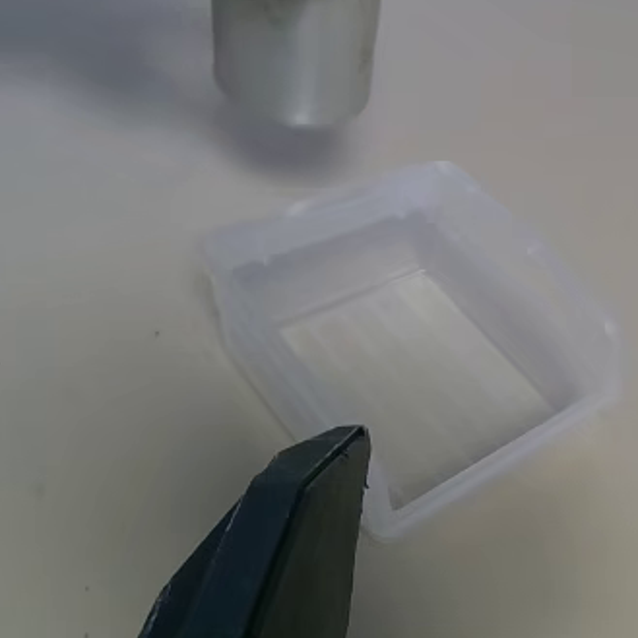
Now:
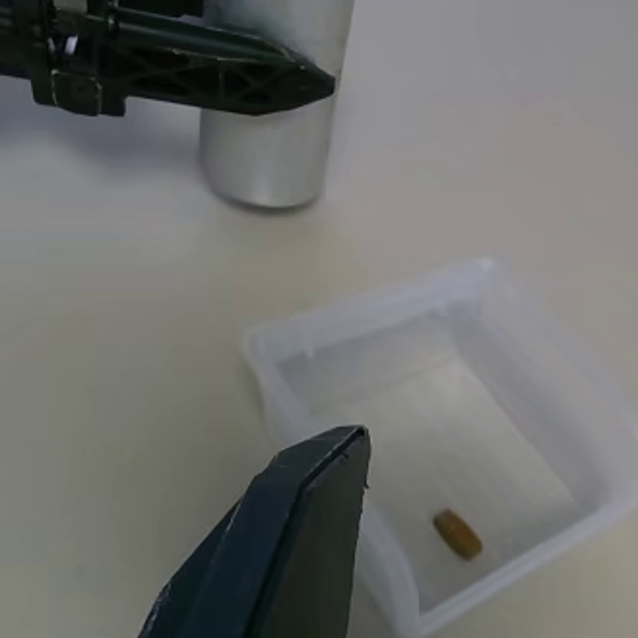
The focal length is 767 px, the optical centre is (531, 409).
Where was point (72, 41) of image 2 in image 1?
out of view
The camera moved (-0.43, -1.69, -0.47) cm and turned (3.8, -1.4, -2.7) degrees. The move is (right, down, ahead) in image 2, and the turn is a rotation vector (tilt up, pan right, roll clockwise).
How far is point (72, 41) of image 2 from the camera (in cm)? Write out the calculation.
Same point in image 1: out of view, so can't triangulate
Depth by eye ≈ 26.3 cm
